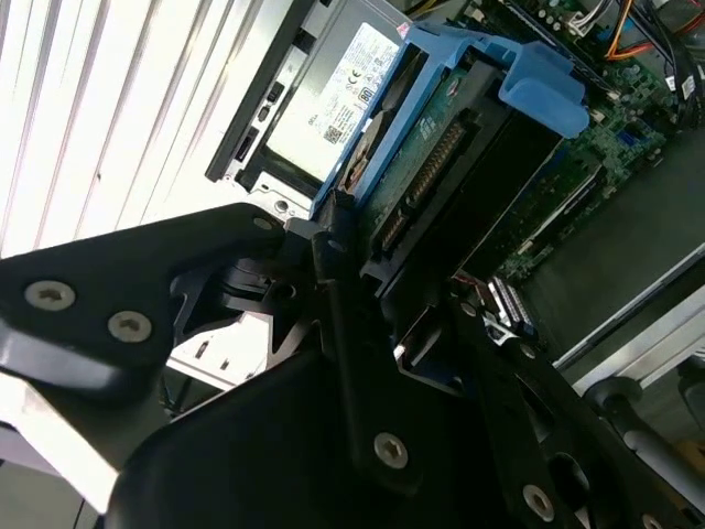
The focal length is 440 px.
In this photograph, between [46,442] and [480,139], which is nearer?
[46,442]

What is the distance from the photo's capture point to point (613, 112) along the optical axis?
41.8 centimetres

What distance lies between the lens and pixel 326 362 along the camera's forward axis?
8.2 cm

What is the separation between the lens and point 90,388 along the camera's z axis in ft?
0.209

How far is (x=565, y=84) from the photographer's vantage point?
10.1 centimetres

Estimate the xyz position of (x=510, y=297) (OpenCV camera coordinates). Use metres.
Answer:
(0.177, 0.038, 0.481)

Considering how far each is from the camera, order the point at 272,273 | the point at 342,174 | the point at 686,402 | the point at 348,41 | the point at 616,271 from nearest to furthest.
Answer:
1. the point at 272,273
2. the point at 342,174
3. the point at 348,41
4. the point at 616,271
5. the point at 686,402

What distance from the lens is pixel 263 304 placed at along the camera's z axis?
0.109 m

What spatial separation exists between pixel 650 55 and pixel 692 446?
235.0 centimetres

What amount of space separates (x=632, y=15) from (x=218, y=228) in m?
0.394

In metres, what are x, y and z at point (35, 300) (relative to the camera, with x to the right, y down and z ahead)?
(-0.048, 0.006, 0.065)

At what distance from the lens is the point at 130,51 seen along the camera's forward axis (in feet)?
1.381

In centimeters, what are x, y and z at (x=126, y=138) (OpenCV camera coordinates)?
(-24.1, -13.3, 46.6)

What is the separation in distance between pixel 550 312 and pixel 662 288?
0.114 metres

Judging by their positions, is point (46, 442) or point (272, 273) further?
point (272, 273)

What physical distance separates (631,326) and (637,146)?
19.5cm

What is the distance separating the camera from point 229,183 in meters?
0.310

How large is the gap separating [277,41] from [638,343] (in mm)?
602

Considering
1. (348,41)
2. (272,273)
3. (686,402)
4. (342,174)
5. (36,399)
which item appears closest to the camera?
(36,399)

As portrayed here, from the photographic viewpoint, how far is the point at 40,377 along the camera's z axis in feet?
0.208

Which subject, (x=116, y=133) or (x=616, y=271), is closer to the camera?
(x=616, y=271)

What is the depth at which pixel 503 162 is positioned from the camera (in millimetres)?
111

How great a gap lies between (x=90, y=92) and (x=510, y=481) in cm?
51.7
